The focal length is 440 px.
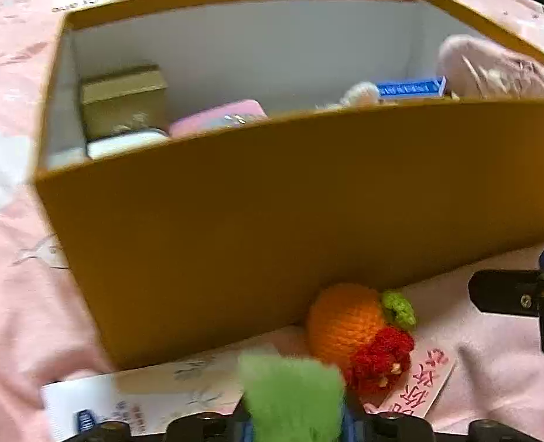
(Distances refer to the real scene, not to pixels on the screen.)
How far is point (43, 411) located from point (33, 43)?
1.479ft

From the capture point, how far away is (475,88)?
10.71 inches

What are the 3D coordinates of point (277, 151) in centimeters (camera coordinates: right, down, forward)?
(0.2, -2.3, 14.3)

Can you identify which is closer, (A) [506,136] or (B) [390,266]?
(A) [506,136]

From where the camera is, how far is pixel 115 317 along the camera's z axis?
16.6cm

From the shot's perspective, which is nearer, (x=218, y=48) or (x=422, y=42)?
(x=218, y=48)

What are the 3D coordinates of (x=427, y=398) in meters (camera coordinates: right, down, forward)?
(0.072, 0.081, 0.181)

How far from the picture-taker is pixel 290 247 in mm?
177

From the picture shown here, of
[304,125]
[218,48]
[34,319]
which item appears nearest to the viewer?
[304,125]

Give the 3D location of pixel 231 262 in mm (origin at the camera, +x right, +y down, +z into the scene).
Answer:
(-16, 16, 169)

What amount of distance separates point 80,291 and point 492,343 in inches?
7.76

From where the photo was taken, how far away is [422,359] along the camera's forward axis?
19.5 centimetres

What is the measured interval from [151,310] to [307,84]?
271 millimetres

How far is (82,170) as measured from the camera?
0.394 ft

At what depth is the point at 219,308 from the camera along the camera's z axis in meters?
0.19

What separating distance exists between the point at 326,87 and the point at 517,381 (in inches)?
11.61

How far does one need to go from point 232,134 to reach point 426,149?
3.16 inches

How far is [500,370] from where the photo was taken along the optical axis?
0.19m

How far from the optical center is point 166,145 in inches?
4.97

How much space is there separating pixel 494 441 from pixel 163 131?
0.931ft

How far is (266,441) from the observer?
10.3cm

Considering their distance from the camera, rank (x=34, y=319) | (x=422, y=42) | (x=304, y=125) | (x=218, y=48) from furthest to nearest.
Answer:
(x=422, y=42)
(x=218, y=48)
(x=34, y=319)
(x=304, y=125)

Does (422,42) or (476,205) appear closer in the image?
(476,205)
